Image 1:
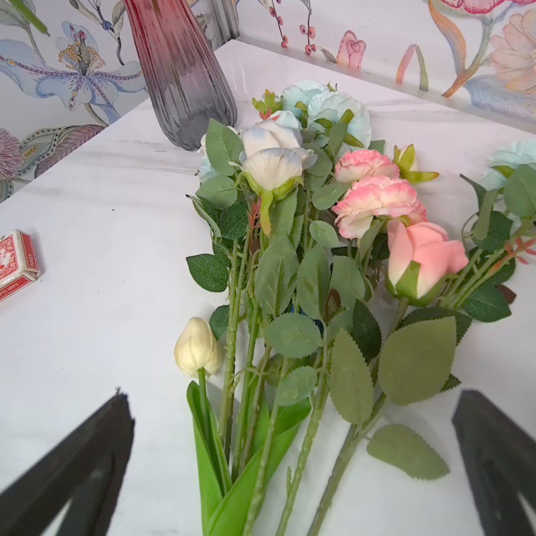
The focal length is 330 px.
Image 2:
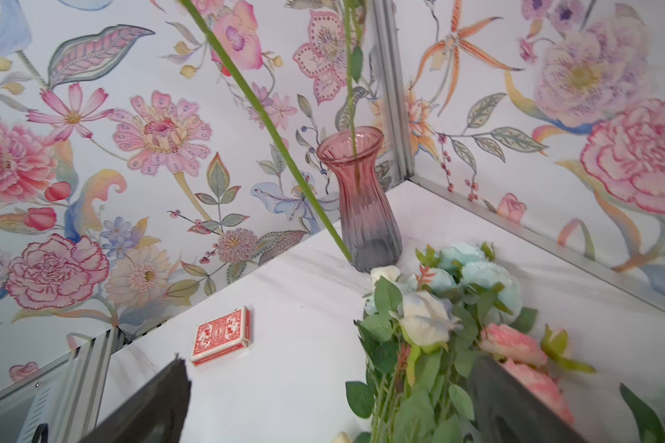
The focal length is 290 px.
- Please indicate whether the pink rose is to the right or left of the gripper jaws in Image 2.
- Right
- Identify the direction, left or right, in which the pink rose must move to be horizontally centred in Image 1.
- Left
